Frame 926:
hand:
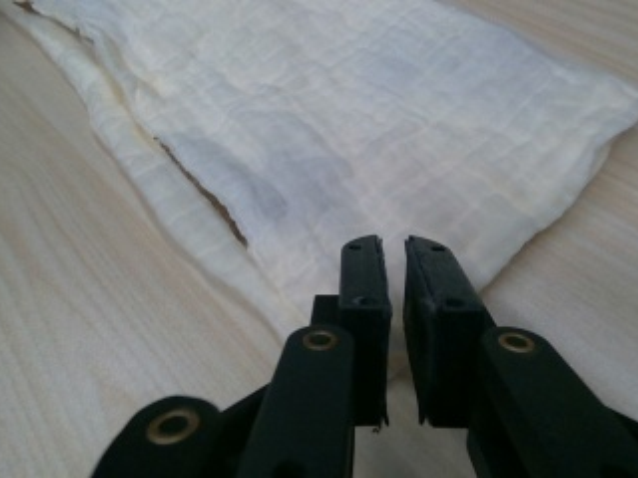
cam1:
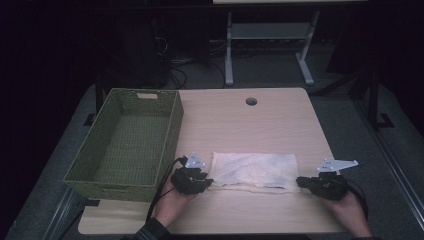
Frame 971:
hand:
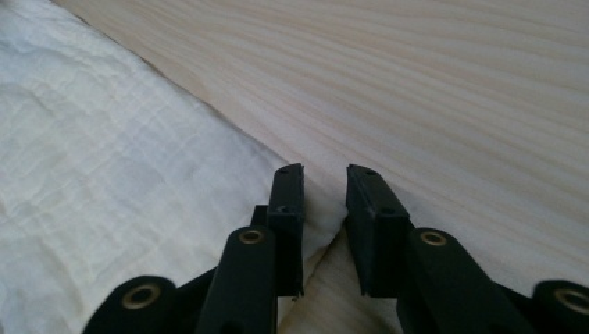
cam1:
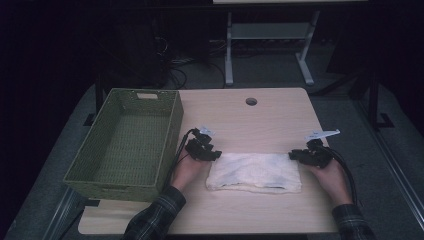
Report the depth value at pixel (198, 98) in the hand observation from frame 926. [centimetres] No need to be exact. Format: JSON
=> {"answer_cm": 18}
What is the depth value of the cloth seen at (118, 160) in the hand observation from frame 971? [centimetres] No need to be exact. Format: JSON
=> {"answer_cm": 14}
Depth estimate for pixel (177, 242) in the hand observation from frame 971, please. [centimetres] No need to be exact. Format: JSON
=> {"answer_cm": 12}
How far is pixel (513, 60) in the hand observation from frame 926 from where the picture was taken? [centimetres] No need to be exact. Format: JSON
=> {"answer_cm": 16}
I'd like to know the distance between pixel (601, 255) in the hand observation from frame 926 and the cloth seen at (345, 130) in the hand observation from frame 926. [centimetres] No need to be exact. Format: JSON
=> {"answer_cm": 9}
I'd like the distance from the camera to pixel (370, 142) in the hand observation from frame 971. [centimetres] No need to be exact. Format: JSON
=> {"answer_cm": 12}
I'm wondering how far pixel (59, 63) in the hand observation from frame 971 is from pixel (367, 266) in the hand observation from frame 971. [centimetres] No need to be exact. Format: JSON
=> {"answer_cm": 20}
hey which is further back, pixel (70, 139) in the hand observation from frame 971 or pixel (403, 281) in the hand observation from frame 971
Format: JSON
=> {"answer": "pixel (70, 139) in the hand observation from frame 971"}
